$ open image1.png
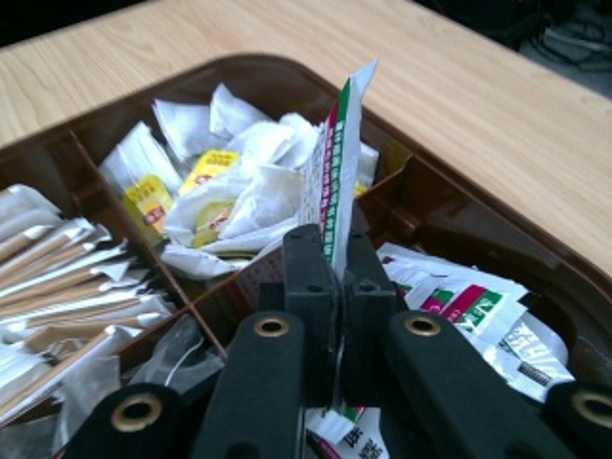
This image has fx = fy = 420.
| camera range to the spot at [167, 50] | 364 millimeters |
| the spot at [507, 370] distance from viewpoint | 142 millimeters |
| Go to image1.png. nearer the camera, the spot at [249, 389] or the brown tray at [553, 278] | The spot at [249, 389] |
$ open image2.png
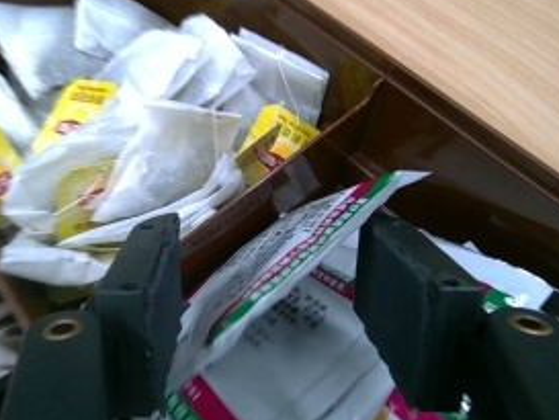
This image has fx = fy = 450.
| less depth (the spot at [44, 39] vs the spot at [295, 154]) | The spot at [295, 154] |
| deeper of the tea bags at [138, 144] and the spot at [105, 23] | The spot at [105, 23] |
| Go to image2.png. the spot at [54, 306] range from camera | 125 millimeters |
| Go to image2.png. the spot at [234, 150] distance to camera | 155 millimeters |
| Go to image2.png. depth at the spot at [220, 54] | 152 millimeters |
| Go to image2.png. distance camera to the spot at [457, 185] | 149 millimeters |
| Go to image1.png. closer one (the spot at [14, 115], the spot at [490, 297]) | The spot at [490, 297] |
